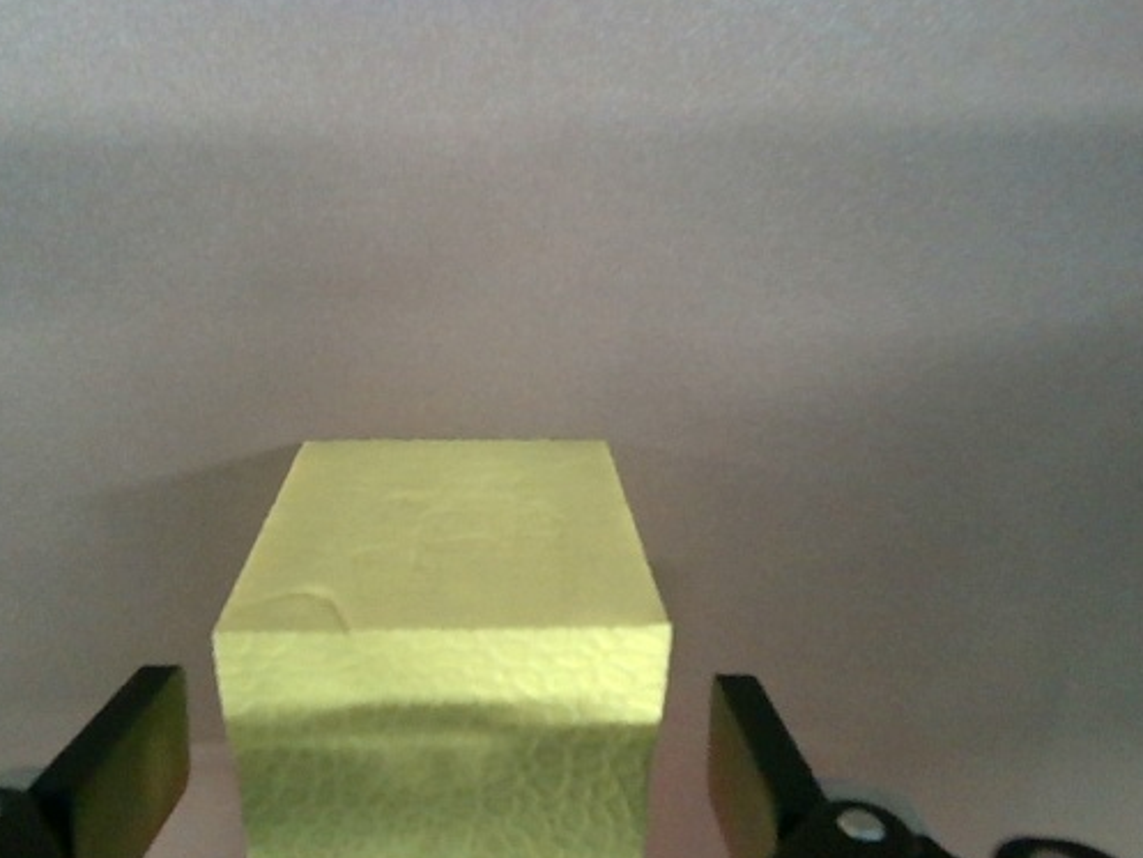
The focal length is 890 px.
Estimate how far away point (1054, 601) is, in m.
0.189
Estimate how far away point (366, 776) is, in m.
0.122
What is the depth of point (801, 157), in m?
0.156
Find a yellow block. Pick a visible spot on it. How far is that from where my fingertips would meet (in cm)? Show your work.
Where the fingertips would meet: pixel (450, 719), depth ≈ 16.4 cm
Yellow block: pixel (442, 698), depth ≈ 11.8 cm
Forward = object depth - fingertip depth = 11.8 - 16.4 = -4.6 cm
Right of the fingertips ≈ 0.2 cm
Down from the fingertips ≈ -2.0 cm
Total distance = sqrt(forward^2 + right^2 + down^2) = sqrt((-4.6)^2 + 0.2^2 + (-2.0)^2) = 5.0 cm
